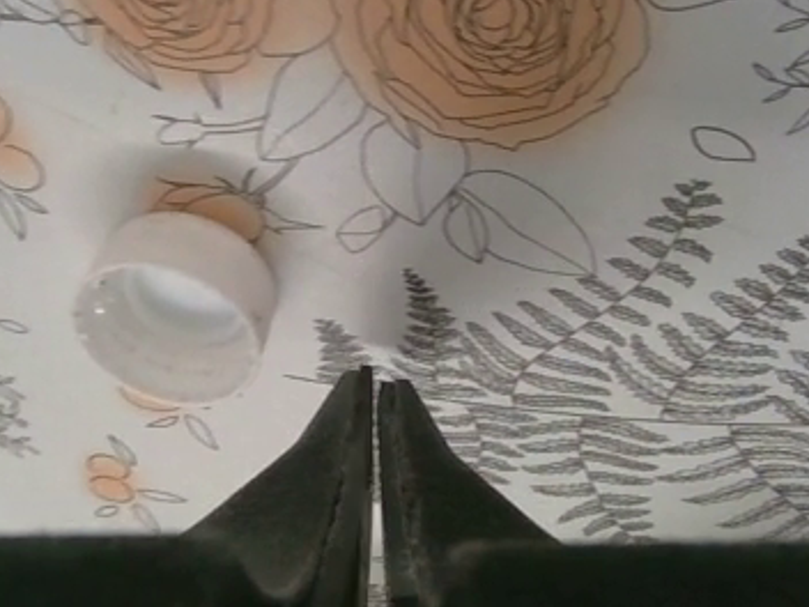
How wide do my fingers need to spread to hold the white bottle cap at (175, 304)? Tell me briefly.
Around 2.9 cm, I'd say.

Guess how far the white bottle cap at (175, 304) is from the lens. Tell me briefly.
About 15.1 cm.

